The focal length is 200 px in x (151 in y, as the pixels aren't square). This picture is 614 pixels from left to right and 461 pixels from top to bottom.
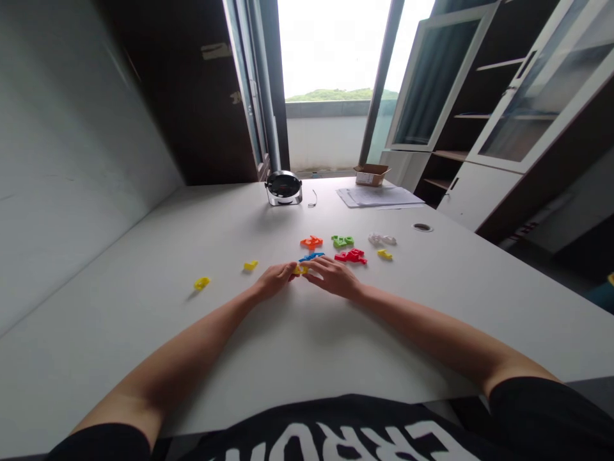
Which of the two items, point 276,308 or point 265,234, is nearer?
point 276,308

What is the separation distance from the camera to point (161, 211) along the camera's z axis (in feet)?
2.77

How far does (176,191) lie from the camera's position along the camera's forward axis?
108.6 cm

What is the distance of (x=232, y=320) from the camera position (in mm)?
365

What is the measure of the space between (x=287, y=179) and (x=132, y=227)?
24.68 inches

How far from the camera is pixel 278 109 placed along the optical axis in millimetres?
1711

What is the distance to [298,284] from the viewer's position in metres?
0.49

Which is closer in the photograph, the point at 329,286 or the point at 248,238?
the point at 329,286

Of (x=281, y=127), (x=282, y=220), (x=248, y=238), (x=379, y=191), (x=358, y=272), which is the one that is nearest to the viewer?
(x=358, y=272)

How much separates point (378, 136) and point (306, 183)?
1.78m

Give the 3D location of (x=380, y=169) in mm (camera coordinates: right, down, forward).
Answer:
(378, -418, 1043)

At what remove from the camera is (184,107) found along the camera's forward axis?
0.90 m

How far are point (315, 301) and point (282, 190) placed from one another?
0.59 metres

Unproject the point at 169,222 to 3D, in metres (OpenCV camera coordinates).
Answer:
(-0.536, -0.042, 0.752)

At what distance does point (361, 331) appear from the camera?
1.249 feet

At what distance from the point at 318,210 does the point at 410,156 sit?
163.9 cm

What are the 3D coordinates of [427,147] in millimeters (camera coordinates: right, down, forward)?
(1090, -994, 1843)

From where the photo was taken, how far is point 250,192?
3.406 ft

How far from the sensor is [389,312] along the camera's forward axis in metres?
0.37

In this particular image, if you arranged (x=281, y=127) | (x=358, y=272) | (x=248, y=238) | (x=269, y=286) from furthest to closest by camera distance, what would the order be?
(x=281, y=127) > (x=248, y=238) > (x=358, y=272) > (x=269, y=286)

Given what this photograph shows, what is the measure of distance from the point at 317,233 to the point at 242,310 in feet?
1.26

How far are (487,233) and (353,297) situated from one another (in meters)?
1.78

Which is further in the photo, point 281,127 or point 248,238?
point 281,127
